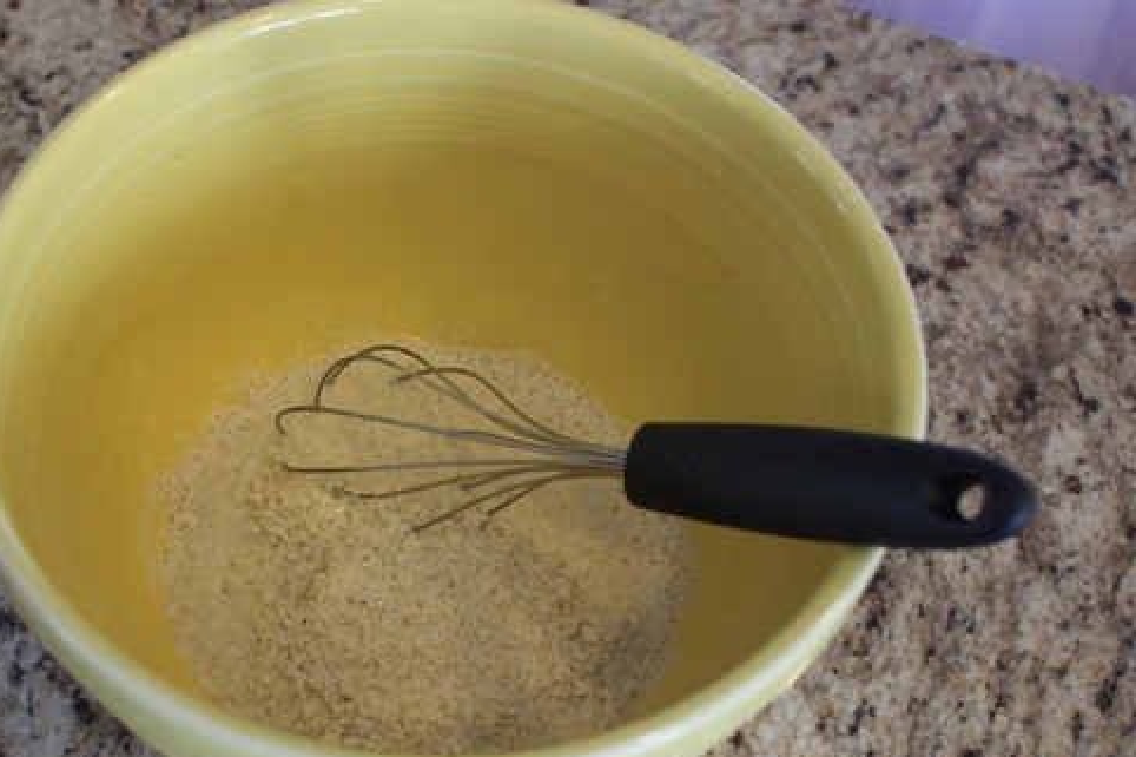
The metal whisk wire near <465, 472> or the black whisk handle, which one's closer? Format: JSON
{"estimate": "black whisk handle"}
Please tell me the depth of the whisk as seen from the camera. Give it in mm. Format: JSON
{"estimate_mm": 569}
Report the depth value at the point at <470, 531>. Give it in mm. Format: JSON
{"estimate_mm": 667}
